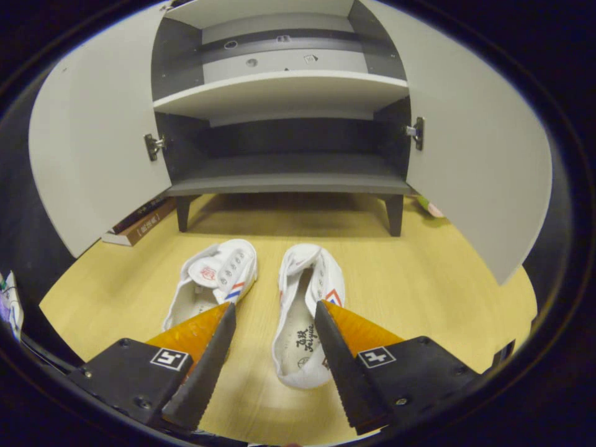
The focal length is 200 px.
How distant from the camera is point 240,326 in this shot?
0.720ft

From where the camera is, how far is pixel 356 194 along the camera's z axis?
551 millimetres

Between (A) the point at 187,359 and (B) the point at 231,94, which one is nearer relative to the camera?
(A) the point at 187,359

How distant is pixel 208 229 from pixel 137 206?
0.181 metres

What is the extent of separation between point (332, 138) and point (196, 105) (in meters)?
0.361

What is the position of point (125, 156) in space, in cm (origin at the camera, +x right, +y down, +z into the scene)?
(-27.3, -12.9, 21.3)

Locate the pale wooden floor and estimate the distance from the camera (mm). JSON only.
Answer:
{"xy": [429, 279], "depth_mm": 278}

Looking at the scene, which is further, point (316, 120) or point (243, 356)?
point (316, 120)

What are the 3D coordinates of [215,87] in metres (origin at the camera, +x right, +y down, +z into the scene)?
(-0.120, -0.252, 0.228)

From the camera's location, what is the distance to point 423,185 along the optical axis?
25.8cm

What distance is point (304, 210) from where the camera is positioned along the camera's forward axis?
474 mm

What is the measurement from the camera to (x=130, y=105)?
0.187 meters

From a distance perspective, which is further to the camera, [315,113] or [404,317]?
[315,113]

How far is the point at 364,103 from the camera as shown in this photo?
0.359m

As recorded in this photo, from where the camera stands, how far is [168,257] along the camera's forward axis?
1.069 ft

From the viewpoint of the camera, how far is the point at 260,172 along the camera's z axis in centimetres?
36.7

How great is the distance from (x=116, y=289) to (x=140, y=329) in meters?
0.129

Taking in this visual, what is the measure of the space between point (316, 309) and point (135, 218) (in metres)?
0.493
